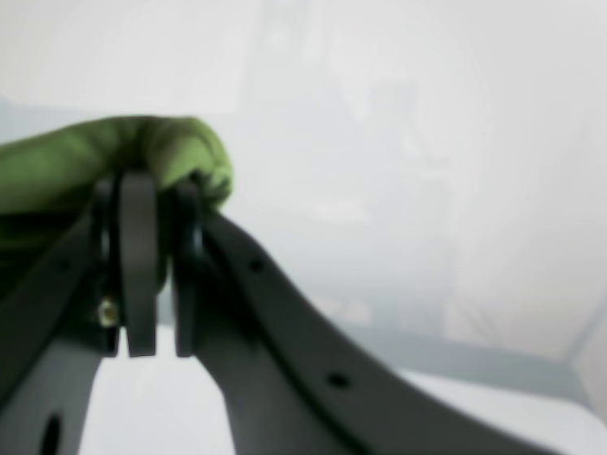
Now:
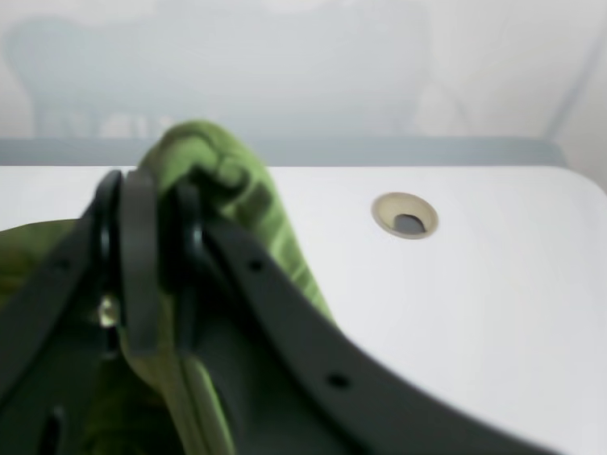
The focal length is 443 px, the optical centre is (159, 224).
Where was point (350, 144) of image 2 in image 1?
[378, 336]
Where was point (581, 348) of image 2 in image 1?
out of view
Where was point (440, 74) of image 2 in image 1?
[465, 293]
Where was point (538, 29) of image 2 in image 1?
[554, 272]
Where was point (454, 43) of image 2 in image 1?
[478, 271]
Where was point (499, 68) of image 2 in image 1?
[519, 297]
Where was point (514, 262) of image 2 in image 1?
out of view
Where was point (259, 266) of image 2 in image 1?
on the gripper
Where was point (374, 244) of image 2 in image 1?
hidden
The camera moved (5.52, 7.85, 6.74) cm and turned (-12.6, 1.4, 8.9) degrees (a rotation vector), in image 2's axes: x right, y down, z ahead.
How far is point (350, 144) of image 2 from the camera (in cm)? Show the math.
Same point in image 1: (378, 336)
Lens distortion: small
Corrected for the turn = (378, 336) rotated by (12.6, -1.4, -8.9) degrees = (367, 203)
Parallax in y = 203 - 144 = 59 px
Pixels from centre = 203 - 224 = -21 px
Depth = (focal length * move down - pixels from centre * move ahead) / parallax = (443 * 7.85 - (-21) * 6.74) / 59 = (3477.55 - (-141.54)) / 59 = 3619.09 / 59 = 61.3 cm
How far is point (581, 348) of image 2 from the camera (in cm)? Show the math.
Same point in image 1: out of view, so can't triangulate
Estimated depth ≈ 38.9 cm
